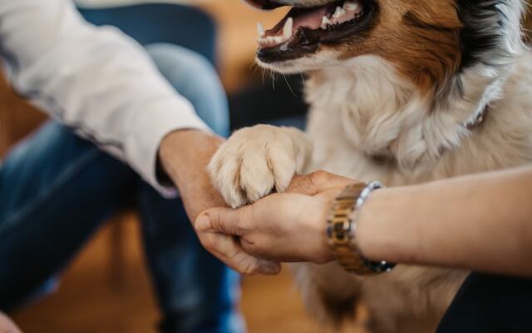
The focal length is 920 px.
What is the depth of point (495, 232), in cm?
62.1
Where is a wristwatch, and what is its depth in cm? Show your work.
Pixel: (349, 229)
Edge pixels: (347, 186), (357, 274)
Span in the image = √((357 − 347)² + (274 − 186)²) = 89 px
Physical span ≈ 6.5 cm
Distance = focal length × physical span ÷ span in the image = 920 × 6.5 ÷ 89 = 67.2 cm
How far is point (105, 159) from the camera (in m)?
0.980
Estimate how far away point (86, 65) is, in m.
0.924
